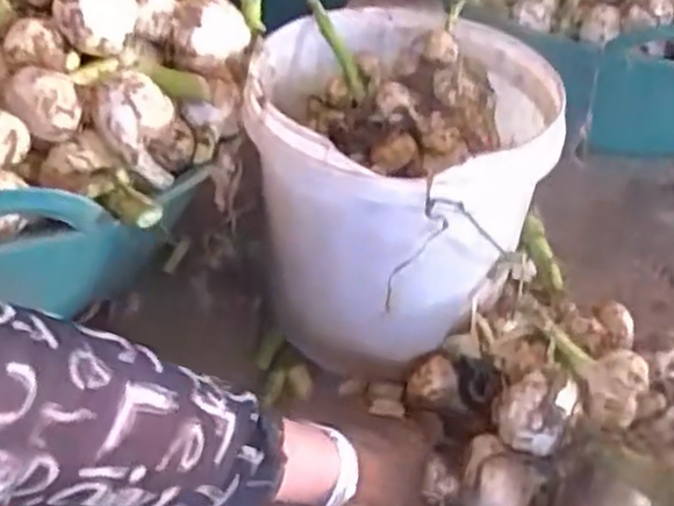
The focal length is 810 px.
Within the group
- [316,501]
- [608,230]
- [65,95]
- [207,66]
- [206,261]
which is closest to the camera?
[316,501]

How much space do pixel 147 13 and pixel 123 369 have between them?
346mm

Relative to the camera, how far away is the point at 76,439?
1.184 ft

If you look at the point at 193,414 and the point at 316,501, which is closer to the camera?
the point at 193,414

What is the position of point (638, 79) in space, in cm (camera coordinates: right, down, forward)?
(33.4, -19.1, 85.7)

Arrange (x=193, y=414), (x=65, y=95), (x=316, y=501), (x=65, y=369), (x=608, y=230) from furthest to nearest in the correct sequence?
(x=608, y=230) > (x=65, y=95) > (x=316, y=501) > (x=193, y=414) > (x=65, y=369)

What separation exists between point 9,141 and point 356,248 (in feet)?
0.79

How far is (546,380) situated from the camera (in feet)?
1.81

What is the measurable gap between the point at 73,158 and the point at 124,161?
3.5 centimetres

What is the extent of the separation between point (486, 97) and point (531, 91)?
0.04 metres

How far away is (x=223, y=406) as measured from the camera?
427mm

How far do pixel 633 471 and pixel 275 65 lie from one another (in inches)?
16.42

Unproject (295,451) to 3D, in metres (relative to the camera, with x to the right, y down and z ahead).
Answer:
(-0.023, 0.115, 0.488)

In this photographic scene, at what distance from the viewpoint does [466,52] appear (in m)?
0.71

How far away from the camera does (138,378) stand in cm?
37.4

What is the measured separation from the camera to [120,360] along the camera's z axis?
373 millimetres

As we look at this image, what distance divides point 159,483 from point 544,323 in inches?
12.69

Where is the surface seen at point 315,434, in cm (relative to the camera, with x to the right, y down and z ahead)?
(-1.2, 10.9, 50.5)

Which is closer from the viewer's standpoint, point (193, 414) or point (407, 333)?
point (193, 414)

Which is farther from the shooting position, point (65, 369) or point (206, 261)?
point (206, 261)

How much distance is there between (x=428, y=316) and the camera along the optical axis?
0.63 metres

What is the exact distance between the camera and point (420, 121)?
648 mm

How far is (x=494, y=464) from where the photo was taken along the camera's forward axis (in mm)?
569
